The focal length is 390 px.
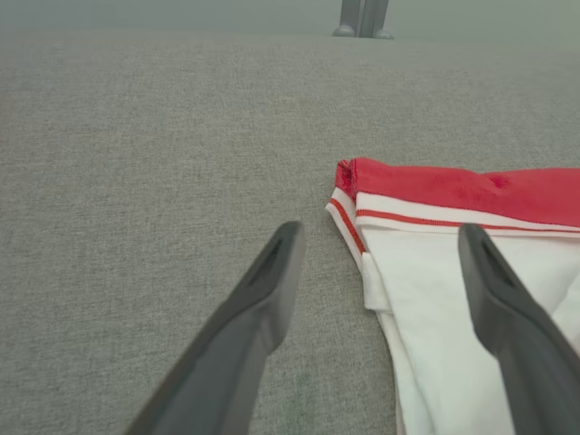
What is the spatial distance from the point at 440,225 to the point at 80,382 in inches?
7.01

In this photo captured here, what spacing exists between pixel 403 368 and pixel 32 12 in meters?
0.718

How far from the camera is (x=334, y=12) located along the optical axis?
2.136ft

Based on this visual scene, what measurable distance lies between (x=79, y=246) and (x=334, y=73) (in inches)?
8.82

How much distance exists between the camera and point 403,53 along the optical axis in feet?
1.193

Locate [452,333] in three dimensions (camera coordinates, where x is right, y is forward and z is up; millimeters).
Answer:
(74, 169, -54)

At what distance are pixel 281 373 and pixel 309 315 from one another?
29 millimetres

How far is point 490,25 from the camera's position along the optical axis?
674 mm

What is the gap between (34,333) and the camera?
18.5 cm

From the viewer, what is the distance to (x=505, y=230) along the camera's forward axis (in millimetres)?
201

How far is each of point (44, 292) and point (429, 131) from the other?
245 millimetres

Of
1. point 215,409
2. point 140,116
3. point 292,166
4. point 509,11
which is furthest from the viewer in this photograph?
point 509,11

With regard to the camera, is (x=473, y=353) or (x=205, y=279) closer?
(x=473, y=353)

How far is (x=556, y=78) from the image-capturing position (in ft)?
1.152

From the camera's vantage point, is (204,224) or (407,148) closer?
(204,224)

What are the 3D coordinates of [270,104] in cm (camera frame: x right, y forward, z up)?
(-1.3, 28.6, 8.2)

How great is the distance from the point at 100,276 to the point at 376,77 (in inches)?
9.82

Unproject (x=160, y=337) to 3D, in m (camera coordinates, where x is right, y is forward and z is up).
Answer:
(-0.056, 0.183, -0.052)

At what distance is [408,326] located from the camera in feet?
0.558

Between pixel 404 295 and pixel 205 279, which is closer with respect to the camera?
pixel 404 295

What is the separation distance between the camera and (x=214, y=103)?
28.5 centimetres

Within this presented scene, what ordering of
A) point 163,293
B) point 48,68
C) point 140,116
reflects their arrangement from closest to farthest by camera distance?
1. point 163,293
2. point 140,116
3. point 48,68

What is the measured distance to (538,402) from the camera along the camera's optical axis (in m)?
0.057
